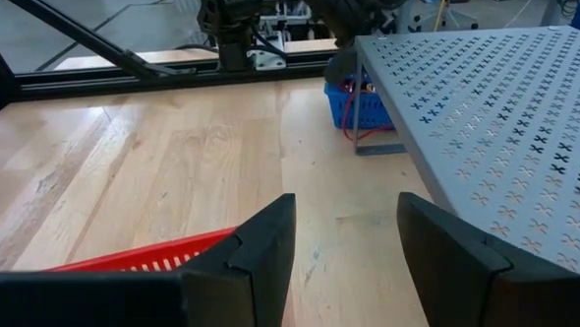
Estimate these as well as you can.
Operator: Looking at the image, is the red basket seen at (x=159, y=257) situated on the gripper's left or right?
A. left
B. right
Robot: A
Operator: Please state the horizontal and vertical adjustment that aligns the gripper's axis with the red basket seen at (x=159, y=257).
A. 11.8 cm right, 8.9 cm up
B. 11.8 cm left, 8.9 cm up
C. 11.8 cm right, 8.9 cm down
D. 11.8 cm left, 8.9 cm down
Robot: D
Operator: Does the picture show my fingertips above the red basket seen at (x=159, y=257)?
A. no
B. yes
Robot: B
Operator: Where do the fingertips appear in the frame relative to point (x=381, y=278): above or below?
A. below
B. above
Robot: B
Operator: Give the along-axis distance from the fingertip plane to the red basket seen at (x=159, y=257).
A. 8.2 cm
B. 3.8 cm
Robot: A
